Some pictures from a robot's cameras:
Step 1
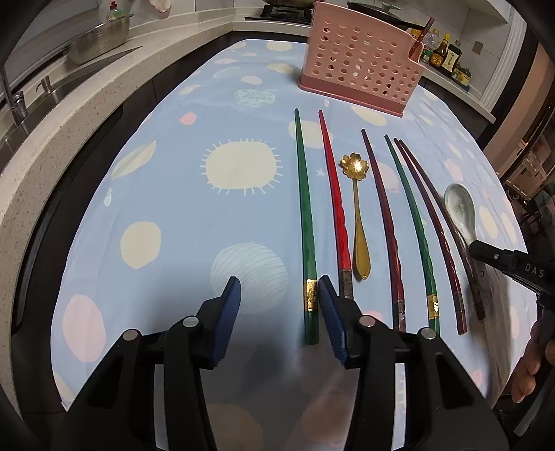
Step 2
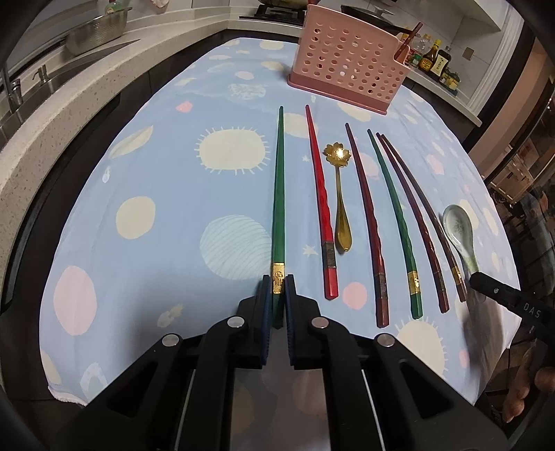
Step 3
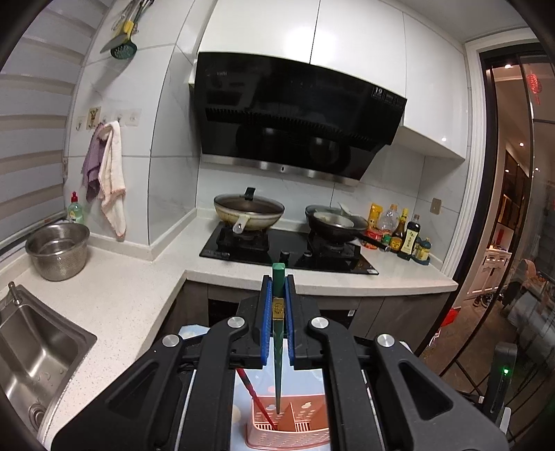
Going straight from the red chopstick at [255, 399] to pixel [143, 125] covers 743 millimeters.
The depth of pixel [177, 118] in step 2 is 189 millimeters.
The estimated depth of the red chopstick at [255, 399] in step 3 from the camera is 223 millimeters.
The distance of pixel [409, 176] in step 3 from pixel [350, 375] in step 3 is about 1515 millimeters.
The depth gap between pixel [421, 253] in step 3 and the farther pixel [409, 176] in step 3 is 184 millimeters.
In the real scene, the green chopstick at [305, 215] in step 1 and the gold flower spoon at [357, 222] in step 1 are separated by 42 millimeters, point to point.
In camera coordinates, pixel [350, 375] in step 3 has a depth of 50 millimeters.
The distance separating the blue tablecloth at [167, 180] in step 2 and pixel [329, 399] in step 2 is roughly 170 millimeters.
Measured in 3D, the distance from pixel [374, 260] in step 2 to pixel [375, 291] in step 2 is 24 millimeters.
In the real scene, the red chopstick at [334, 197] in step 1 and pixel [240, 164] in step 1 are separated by 82 millimeters, point to point.
